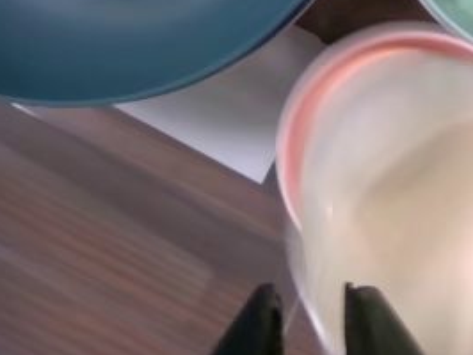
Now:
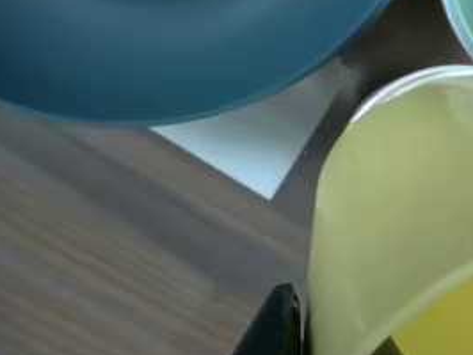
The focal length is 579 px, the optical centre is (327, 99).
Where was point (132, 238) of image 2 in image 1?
[132, 229]
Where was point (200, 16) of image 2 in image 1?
[169, 3]
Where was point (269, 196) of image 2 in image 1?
[260, 180]
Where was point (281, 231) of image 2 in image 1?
[277, 216]
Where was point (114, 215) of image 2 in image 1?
[114, 208]
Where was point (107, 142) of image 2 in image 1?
[102, 137]
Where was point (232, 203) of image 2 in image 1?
[225, 189]
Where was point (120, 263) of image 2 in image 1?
[122, 255]
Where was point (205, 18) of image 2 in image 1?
[174, 4]
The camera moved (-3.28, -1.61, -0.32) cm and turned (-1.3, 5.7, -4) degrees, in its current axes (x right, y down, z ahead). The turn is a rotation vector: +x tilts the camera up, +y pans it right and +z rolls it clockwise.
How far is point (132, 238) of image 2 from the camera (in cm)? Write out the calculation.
Same point in image 1: (132, 229)
Lens distortion: small
Corrected for the turn = (132, 229) rotated by (1.3, -5.7, 4) degrees = (58, 204)
Disparity in x = 58 - 132 = -74 px
Pixels from centre = 58 - 327 = -269 px
Depth = (focal length * move right - pixels from centre * move ahead) / disparity = (579 * (-3.28) - (-269) * (-0.32)) / (-74) = (-1899.12 - 86.08) / (-74) = -1985.2 / (-74) = 26.8 cm
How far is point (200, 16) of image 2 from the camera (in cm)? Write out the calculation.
Same point in image 1: (169, 3)
Lens distortion: small
Corrected for the turn = (169, 3) rotated by (1.3, -5.7, 4) degrees = (112, -27)
Disparity in x = 112 - 200 = -88 px
Pixels from centre = 112 - 327 = -215 px
Depth = (focal length * move right - pixels from centre * move ahead) / disparity = (579 * (-3.28) - (-215) * (-0.32)) / (-88) = (-1899.12 - 68.8) / (-88) = -1967.92 / (-88) = 22.4 cm
